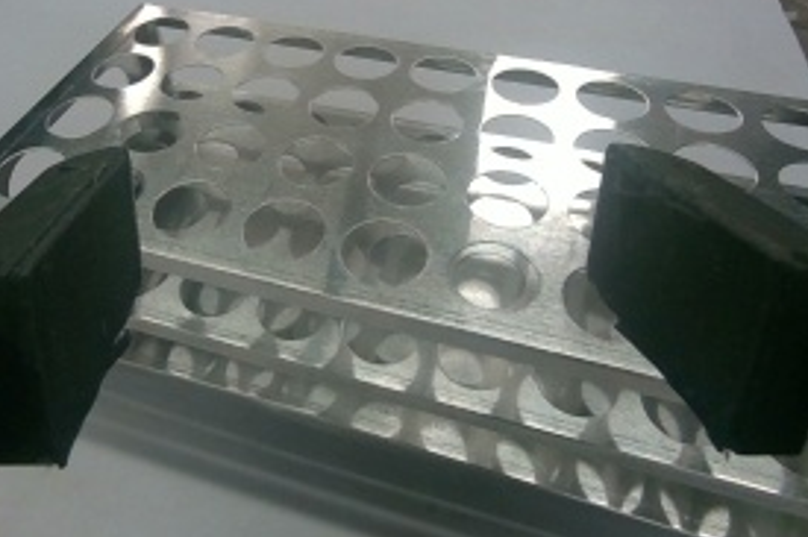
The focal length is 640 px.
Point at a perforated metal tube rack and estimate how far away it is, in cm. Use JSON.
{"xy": [368, 168], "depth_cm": 15.7}
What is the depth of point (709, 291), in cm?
7.8
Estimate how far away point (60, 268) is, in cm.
7.5
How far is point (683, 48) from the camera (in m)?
0.320
